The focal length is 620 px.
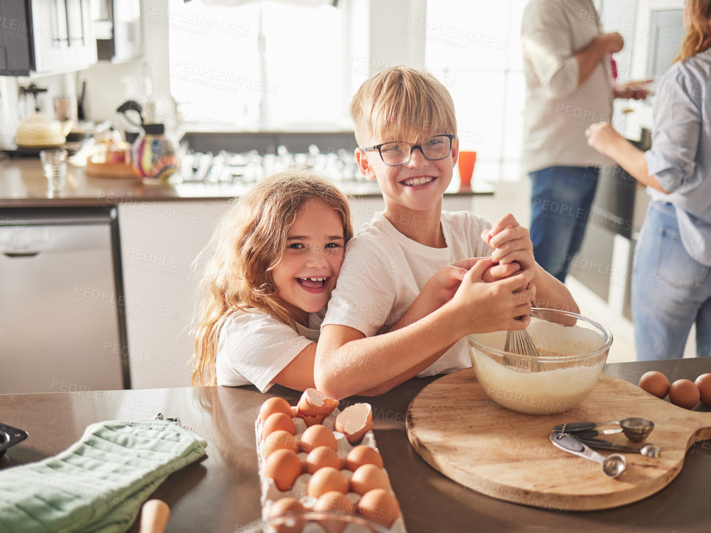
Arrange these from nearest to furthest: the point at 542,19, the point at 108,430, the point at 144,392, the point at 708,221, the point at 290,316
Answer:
1. the point at 108,430
2. the point at 144,392
3. the point at 290,316
4. the point at 708,221
5. the point at 542,19

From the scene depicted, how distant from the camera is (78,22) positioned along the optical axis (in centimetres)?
249

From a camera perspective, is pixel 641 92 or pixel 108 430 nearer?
pixel 108 430

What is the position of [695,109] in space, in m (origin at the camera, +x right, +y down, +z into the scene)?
(0.85, -0.40, 1.56)

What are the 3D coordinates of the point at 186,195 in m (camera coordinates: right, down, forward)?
(-0.59, -0.25, 2.18)

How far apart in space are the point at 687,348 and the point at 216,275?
2.24 m

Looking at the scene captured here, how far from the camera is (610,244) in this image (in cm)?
311

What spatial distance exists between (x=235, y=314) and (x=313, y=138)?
3.08 m

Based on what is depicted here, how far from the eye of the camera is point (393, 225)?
3.78 ft

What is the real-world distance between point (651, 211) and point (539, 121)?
2.02 ft

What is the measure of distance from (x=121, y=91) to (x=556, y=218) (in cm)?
305

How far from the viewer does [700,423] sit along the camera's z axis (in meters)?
0.84

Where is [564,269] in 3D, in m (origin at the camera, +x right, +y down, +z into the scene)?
(0.81, 0.01, 2.42)

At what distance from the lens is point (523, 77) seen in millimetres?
4321

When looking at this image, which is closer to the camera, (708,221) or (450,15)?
(708,221)

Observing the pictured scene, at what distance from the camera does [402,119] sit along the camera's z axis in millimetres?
1054

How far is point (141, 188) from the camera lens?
7.56 feet

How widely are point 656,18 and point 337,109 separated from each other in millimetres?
2386

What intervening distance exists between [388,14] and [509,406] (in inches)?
152

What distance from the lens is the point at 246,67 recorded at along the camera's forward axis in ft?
14.8

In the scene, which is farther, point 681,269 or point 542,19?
point 542,19

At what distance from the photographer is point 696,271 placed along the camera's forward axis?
1.65 metres

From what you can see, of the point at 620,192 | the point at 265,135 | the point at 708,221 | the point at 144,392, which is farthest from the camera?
the point at 265,135
